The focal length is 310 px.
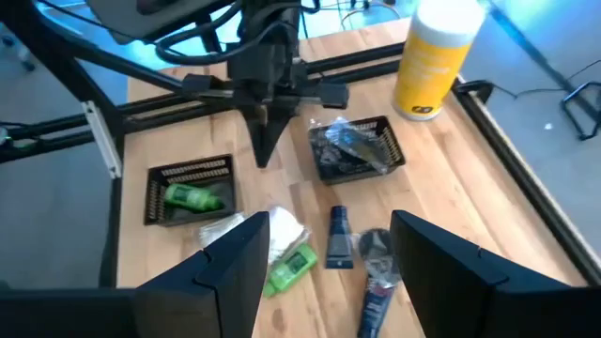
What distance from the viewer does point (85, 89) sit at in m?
0.55

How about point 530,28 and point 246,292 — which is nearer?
point 246,292

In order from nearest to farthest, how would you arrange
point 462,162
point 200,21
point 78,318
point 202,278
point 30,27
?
point 78,318, point 202,278, point 30,27, point 462,162, point 200,21

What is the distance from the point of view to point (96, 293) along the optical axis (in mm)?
34

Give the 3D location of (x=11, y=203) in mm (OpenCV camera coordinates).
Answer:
(-1533, 176, 1565)

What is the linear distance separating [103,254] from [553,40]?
2.66m

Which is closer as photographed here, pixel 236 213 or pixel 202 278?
pixel 202 278

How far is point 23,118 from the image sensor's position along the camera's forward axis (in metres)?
1.88

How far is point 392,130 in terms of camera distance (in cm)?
57.0

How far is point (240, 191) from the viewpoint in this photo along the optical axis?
578 mm

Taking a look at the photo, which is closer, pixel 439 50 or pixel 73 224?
pixel 439 50

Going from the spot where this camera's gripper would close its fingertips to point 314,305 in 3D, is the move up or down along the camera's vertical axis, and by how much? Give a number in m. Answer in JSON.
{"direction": "down", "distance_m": 0.192}

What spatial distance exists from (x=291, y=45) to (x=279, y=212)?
30.2cm

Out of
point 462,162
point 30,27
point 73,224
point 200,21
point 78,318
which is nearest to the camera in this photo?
point 78,318

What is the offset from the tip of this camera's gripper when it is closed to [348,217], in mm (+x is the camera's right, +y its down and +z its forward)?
(64, 66, 430)

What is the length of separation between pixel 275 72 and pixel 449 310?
0.26m

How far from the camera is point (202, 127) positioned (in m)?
0.66

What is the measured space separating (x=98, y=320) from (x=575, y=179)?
6.433 feet

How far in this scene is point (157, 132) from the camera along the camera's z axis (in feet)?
2.16

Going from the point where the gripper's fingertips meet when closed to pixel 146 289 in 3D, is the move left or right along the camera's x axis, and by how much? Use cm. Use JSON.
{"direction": "left", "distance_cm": 3.0}

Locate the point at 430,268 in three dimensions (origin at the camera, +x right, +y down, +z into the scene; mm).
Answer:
(32, 26, 79)

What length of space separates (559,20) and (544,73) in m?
0.59

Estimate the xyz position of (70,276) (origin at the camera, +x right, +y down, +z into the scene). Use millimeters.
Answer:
(-1068, 485, 1362)

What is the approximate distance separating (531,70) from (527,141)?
1.873 ft

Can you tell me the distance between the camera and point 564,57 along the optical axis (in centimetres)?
190.4

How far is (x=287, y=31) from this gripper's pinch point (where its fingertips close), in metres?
0.25

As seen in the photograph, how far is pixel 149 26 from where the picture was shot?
0.75 metres
